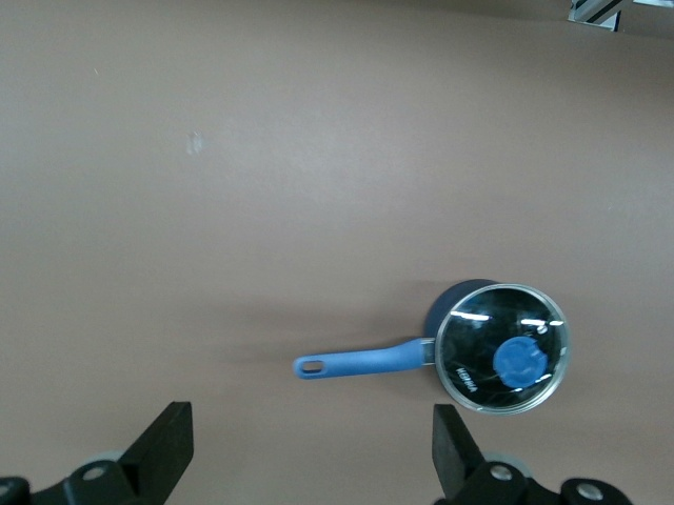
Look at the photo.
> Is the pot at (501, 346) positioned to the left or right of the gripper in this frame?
right
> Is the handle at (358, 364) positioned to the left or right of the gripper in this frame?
right
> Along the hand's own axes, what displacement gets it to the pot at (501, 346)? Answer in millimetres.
right: 196 millimetres, down: 68 millimetres, forward: 299 millimetres
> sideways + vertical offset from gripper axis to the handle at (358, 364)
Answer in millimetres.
right: 32 millimetres, down: 95 millimetres
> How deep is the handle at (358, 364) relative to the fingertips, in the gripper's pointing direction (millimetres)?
319 millimetres
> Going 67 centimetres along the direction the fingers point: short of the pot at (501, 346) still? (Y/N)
N
